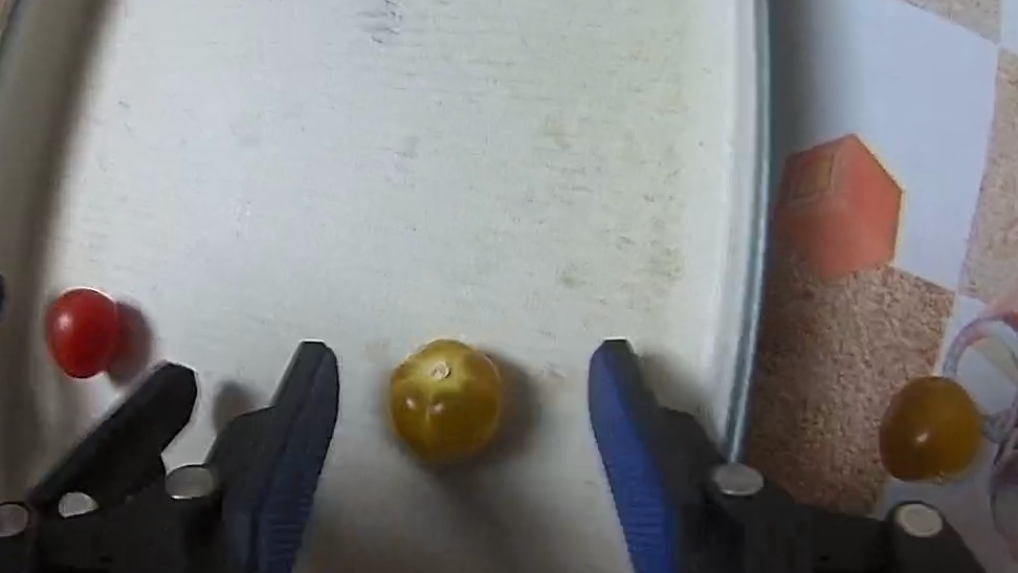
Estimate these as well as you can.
(1) Point to a red cherry tomato, then give the depth in mm.
Solution: (82, 333), 147 millimeters
(2) Where in the image can you see a yellow cherry tomato?
Solution: (445, 401)
